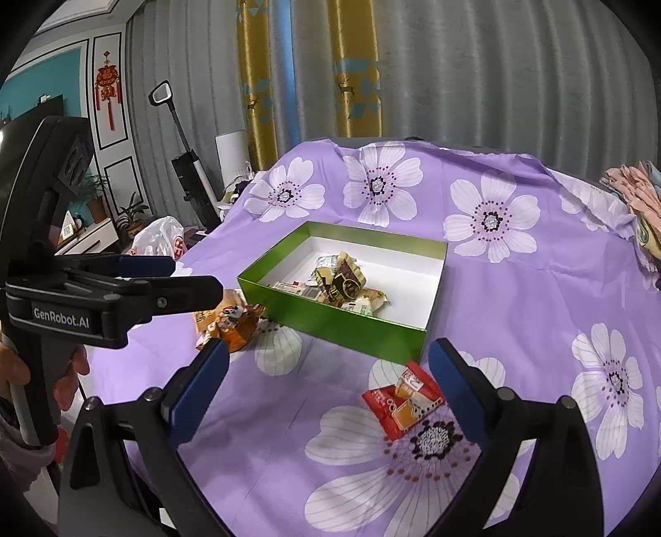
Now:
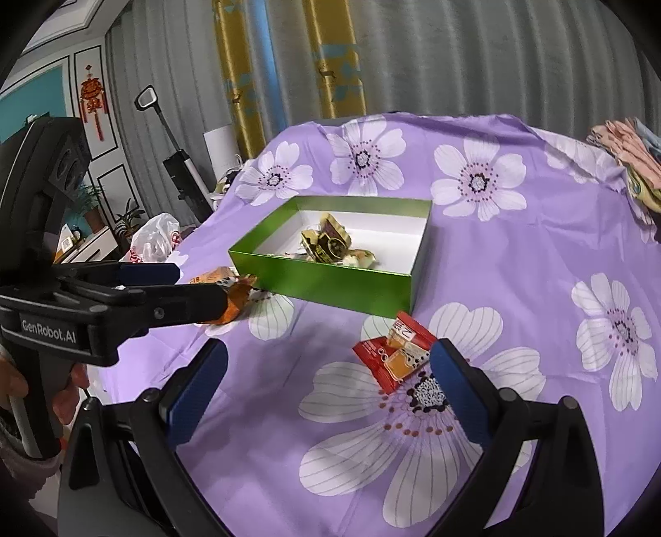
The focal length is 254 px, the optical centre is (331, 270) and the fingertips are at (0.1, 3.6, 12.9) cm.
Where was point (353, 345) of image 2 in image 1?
[362, 393]
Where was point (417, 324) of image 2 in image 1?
[425, 374]
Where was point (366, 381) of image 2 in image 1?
[372, 427]
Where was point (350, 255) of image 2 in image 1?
[363, 296]
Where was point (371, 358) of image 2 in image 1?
[379, 407]
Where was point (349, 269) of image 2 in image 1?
[363, 316]
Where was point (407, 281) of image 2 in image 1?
[421, 335]
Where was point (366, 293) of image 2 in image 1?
[376, 337]
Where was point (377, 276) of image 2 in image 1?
[390, 326]
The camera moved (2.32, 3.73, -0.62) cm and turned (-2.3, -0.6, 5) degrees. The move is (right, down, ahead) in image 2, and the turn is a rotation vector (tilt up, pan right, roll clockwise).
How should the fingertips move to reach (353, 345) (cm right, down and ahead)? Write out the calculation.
Same point in image 1: (362, 393)
Lens distortion: too large to triangulate
Depth by eye ≈ 27.3 cm
Right of the camera ≈ 2.4 cm
Down from the camera ≈ 8.4 cm
From the fingertips = (right, down, depth) - fingertips = (2.4, 8.4, 27.3) - (0.1, 3.6, 12.9) = (2.3, 4.8, 14.4) cm
Between the fingers? no
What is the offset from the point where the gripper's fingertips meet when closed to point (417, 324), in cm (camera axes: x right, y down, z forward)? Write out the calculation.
Same point in image 1: (425, 374)
Lens distortion: too large to triangulate
Depth by eye ≈ 26.0 cm
Right of the camera ≈ 9.3 cm
Down from the camera ≈ 5.9 cm
From the fingertips = (right, down, depth) - fingertips = (9.3, 5.9, 26.0) - (0.1, 3.6, 12.9) = (9.2, 2.3, 13.1) cm
Between the fingers? no
